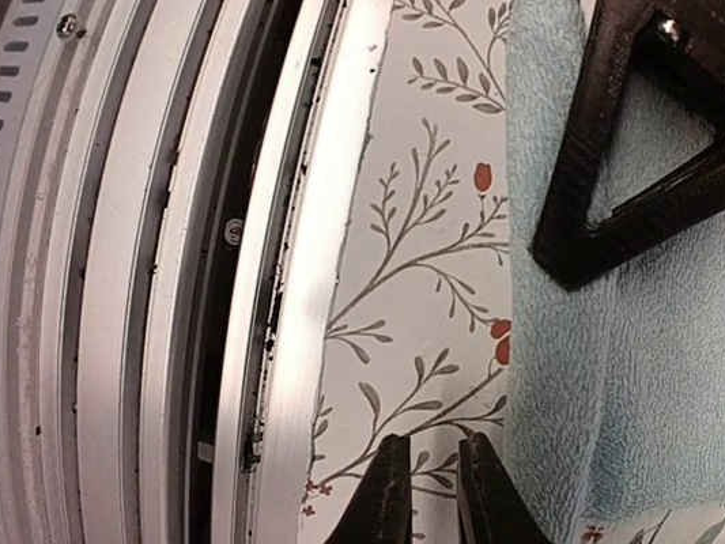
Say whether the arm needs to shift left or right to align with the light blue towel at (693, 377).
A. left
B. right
B. right
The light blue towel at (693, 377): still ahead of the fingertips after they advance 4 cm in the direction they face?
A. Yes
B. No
B. No
